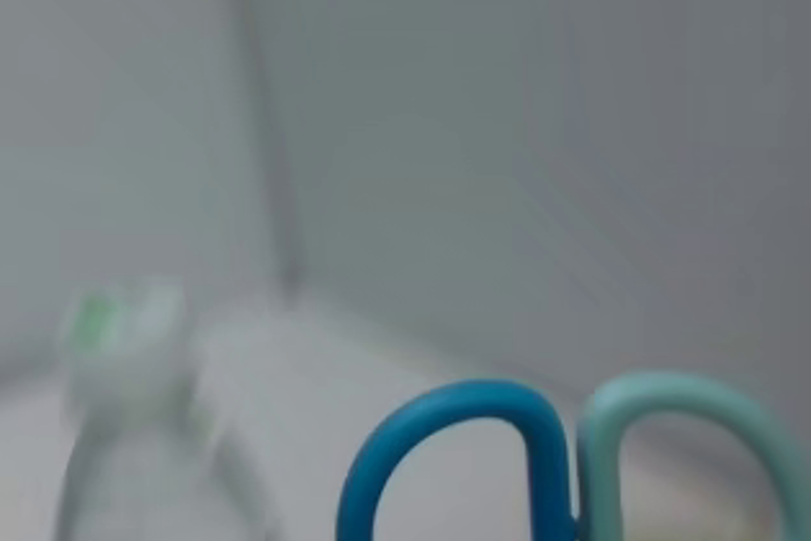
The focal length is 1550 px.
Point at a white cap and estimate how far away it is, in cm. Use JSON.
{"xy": [127, 336], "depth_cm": 37.0}
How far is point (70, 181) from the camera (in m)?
0.838
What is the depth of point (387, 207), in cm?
76.8
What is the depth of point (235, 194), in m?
0.875
